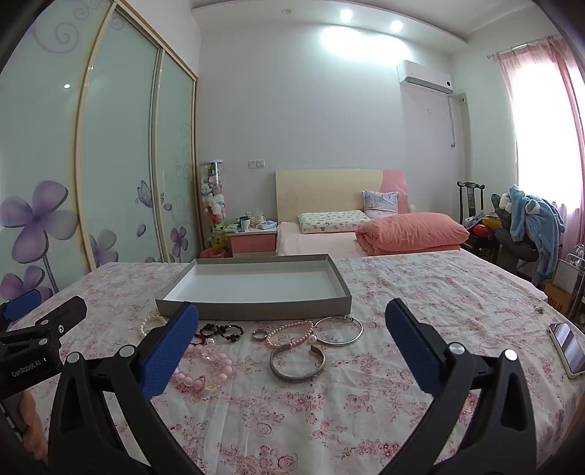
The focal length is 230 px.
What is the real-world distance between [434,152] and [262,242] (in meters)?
2.416

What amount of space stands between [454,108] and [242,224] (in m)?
3.265

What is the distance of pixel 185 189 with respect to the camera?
204.0 centimetres

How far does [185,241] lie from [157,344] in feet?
7.219

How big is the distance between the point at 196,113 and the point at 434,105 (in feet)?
9.855

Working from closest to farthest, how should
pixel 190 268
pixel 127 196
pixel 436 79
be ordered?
pixel 190 268, pixel 127 196, pixel 436 79

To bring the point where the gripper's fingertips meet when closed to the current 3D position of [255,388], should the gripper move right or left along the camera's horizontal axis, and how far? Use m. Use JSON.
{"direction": "left", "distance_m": 0.041}

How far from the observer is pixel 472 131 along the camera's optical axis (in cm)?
208.6

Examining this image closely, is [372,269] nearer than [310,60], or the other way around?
[372,269]

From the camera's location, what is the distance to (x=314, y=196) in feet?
7.737

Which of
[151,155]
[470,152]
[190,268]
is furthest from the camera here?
[470,152]

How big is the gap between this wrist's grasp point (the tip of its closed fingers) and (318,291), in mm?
303

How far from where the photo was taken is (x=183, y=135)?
192.3 centimetres

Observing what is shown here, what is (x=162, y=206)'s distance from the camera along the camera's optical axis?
1.594m

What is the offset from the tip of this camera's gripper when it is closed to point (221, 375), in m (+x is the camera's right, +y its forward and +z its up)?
(-0.084, 0.090, -0.126)

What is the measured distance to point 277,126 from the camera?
7.314 ft

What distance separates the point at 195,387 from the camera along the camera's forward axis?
0.195 m

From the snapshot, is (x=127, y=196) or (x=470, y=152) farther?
(x=470, y=152)

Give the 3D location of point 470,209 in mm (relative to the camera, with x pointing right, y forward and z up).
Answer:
(2101, 2040, 323)

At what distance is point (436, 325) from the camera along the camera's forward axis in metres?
0.274

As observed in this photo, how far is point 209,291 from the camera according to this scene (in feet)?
1.411

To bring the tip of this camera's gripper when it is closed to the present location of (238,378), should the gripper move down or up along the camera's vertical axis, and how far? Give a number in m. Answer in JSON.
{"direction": "down", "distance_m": 0.127}

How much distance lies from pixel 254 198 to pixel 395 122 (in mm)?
1904

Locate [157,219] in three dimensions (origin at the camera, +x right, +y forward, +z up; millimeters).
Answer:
(-1048, 1533, 139)

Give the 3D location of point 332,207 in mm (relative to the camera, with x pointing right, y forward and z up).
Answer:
(438, 2384, 321)

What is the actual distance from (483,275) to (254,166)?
7.499 feet

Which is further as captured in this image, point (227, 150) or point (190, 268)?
point (227, 150)
